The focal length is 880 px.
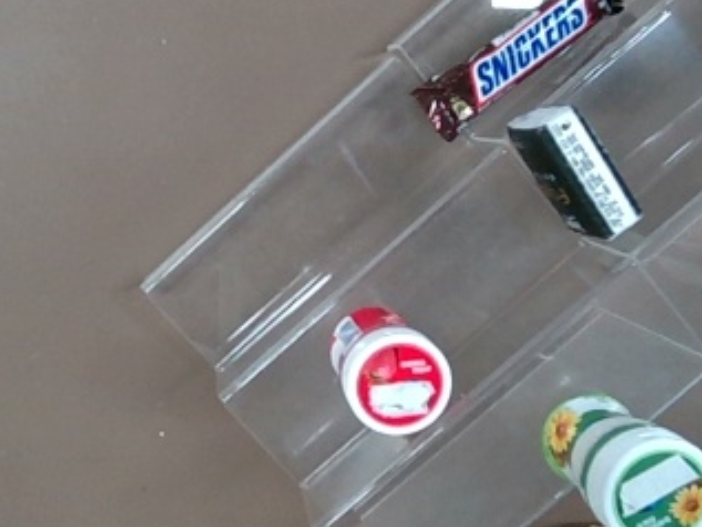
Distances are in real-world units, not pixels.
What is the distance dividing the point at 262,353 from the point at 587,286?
0.227 metres

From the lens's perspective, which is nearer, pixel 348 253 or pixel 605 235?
pixel 605 235

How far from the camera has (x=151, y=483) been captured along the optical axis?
24.43 inches

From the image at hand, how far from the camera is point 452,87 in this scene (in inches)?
20.79

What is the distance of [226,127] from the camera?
0.592 metres

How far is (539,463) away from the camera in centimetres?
54.8

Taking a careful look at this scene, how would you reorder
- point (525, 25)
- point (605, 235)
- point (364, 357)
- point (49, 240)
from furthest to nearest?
1. point (49, 240)
2. point (525, 25)
3. point (605, 235)
4. point (364, 357)

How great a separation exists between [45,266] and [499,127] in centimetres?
32.2

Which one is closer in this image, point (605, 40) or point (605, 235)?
point (605, 235)

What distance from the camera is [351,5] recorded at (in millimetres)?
590

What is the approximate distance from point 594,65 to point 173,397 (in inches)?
13.93

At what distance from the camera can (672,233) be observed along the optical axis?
1.739 ft

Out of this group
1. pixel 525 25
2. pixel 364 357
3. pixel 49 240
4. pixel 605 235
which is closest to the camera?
pixel 364 357

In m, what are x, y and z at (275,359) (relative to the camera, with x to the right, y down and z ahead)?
(-0.052, 0.066, 0.600)

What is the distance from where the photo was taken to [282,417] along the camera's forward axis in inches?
23.80

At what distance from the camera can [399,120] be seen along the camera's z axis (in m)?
0.603

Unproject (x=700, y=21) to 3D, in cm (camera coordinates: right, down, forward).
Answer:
(22.5, -15.8, 61.1)

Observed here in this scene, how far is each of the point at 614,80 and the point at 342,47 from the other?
0.181 m

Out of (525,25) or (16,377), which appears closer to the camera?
(525,25)

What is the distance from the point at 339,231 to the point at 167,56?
16.7 cm

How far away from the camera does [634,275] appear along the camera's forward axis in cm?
55.3

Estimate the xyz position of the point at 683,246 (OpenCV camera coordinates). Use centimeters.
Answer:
(19.2, -1.0, 54.7)

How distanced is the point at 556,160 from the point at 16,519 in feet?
1.466
